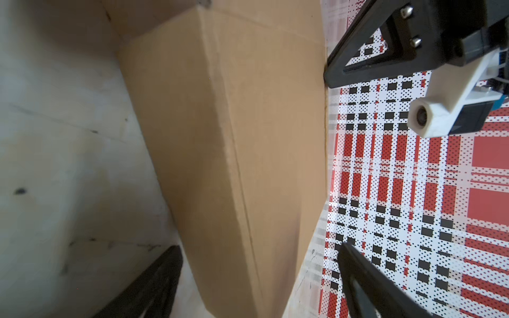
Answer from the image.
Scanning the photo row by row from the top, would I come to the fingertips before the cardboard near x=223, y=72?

no

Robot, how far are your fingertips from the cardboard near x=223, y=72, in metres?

0.085

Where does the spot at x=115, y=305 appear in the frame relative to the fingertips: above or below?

below

